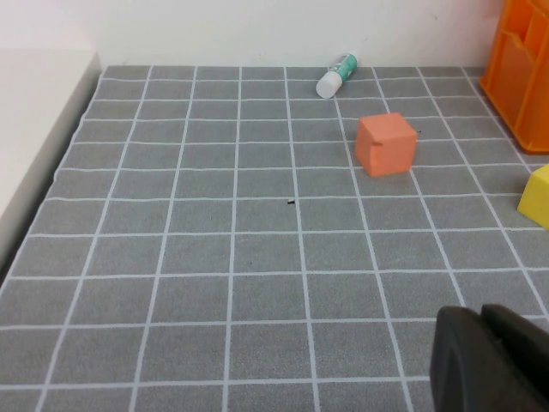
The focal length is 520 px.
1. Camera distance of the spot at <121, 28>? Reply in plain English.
About 21.9 inches from the camera.
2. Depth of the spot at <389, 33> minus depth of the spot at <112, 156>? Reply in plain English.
4.4 inches farther.
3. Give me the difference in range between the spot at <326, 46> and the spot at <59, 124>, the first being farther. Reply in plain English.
By about 3.8 inches.
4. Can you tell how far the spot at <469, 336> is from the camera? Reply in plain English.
I'd estimate 3.7 inches.
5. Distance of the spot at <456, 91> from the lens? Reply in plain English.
Roughly 21.3 inches.
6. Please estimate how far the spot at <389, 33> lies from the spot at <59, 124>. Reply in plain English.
Just about 13.8 inches.
